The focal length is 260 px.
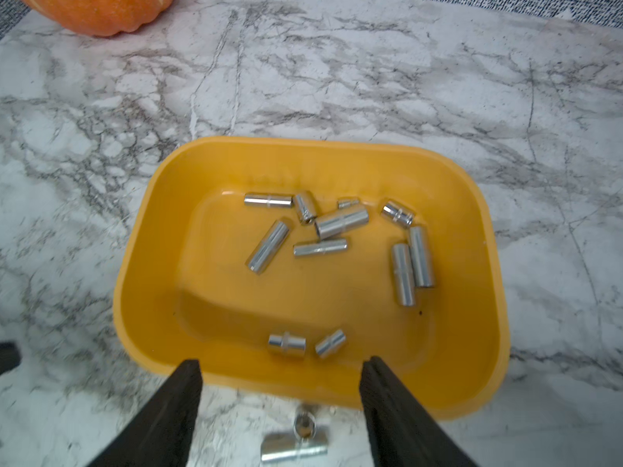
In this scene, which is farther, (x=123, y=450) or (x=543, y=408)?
(x=543, y=408)

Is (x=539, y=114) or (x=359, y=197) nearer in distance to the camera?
(x=359, y=197)

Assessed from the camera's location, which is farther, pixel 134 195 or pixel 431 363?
pixel 134 195

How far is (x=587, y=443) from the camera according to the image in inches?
8.08

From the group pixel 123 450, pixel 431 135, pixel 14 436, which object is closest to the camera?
pixel 123 450

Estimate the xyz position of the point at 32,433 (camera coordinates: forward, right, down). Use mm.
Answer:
(185, -220, 147)

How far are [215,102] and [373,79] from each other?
0.19 meters

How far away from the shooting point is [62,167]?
27.0 cm

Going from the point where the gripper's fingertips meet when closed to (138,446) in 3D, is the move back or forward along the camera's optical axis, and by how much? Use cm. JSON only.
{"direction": "back", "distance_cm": 3.9}

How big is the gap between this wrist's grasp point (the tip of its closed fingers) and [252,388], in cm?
6.6

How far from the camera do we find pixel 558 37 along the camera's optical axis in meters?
0.34

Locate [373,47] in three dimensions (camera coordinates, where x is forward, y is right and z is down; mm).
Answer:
(340, 77, -222)

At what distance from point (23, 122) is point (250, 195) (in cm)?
32.7

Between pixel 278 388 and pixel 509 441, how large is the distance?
173 millimetres

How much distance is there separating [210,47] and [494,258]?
0.39 m

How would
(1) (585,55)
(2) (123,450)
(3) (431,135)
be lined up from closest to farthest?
(2) (123,450)
(3) (431,135)
(1) (585,55)

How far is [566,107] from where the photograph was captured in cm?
30.9

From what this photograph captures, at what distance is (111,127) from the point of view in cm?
29.0

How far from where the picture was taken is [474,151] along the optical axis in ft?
0.94

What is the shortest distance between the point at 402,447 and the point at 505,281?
215 millimetres

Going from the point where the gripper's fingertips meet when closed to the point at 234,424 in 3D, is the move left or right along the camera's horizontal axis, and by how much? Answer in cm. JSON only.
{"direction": "left", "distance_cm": 4.9}

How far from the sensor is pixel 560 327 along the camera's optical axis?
0.755 ft

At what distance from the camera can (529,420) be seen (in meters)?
0.21

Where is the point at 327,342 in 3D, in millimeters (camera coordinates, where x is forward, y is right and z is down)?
(208, 11, 79)

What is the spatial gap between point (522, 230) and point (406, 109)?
159 millimetres

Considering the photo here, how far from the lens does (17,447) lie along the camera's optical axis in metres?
0.18

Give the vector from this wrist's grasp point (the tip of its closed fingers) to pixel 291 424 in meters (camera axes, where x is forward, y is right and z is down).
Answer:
(0.103, -0.006, 0.084)
